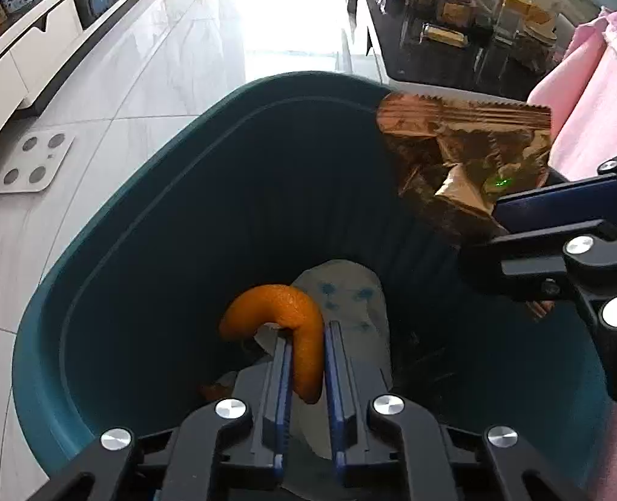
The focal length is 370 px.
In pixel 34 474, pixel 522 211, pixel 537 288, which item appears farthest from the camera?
pixel 34 474

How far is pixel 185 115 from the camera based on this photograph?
3.644ft

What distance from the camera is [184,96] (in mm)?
1171

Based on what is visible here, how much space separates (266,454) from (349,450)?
17 mm

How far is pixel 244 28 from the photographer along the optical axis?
1.48m

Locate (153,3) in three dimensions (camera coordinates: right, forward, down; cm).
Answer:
(-91.8, 170.0, -145.7)

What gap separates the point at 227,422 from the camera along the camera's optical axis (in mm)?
72

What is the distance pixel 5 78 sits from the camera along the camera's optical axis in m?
0.88

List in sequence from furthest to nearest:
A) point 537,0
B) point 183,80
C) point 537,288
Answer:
point 183,80 > point 537,0 > point 537,288

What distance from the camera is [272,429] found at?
7.5 cm

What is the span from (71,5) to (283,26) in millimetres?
1013

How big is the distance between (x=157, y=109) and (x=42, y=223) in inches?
21.49

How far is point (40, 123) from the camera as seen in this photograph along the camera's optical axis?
1094 mm

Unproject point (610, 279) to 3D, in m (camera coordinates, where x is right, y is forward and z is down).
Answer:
(0.075, 0.070, 0.008)

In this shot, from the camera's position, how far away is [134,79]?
1238 mm

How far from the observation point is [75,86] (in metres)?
1.23

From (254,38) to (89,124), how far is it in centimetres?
79.4

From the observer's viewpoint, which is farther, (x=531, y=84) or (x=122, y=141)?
(x=122, y=141)

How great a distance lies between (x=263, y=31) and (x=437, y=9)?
996 millimetres

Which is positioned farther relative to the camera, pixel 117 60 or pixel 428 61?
pixel 117 60

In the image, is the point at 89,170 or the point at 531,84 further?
the point at 89,170

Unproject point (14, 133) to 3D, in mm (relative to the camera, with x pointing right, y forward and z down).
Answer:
(-1155, 1067, -450)

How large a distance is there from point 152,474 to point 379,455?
0.05 m
